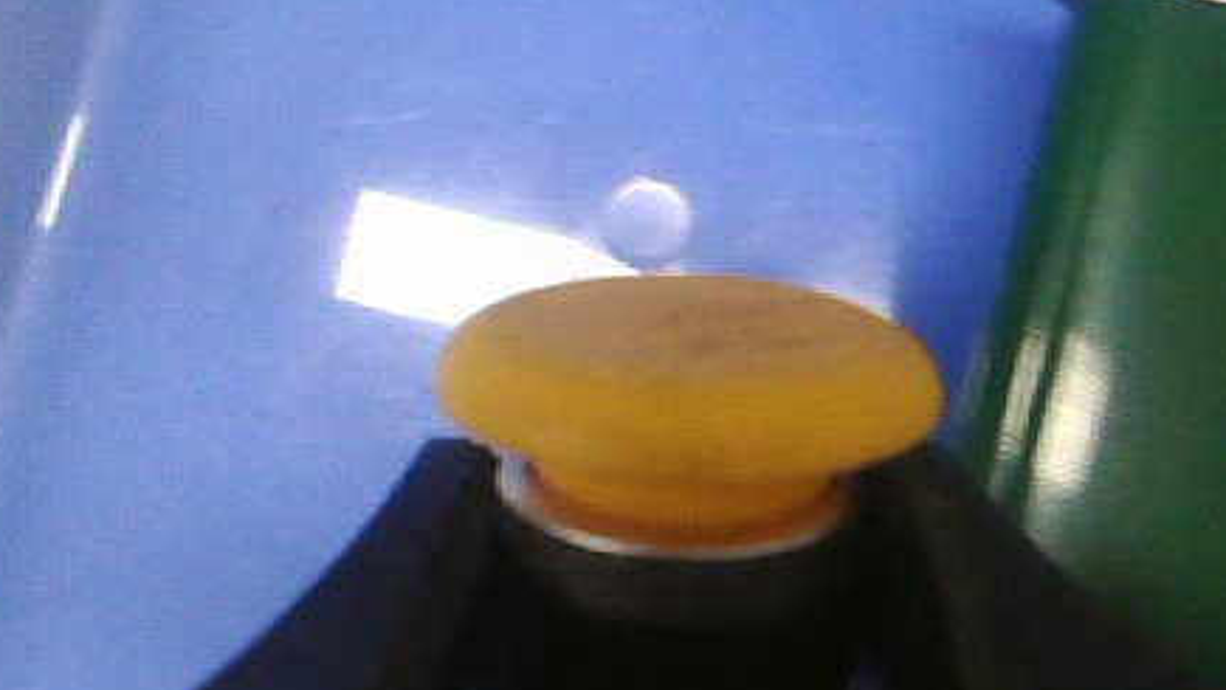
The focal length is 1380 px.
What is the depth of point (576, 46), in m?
0.26
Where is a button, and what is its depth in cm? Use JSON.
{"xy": [683, 409], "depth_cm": 10.0}
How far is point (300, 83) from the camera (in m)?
0.26
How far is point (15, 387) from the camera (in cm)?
25.0
